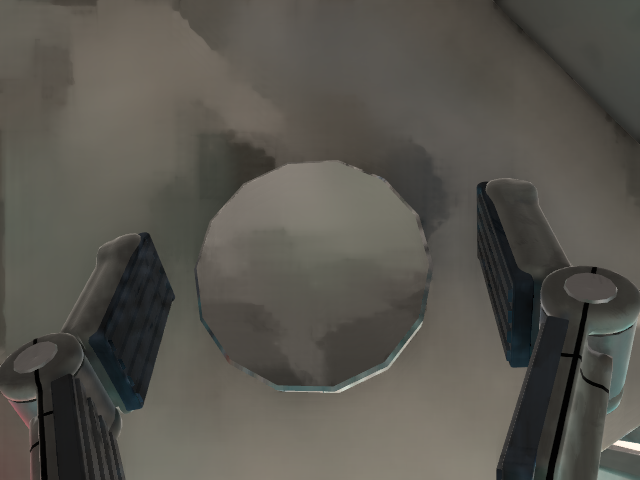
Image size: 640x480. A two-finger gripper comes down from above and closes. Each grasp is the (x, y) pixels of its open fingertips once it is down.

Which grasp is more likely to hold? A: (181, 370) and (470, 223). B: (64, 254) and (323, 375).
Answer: A

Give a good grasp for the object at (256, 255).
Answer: [[208, 368], [441, 225]]

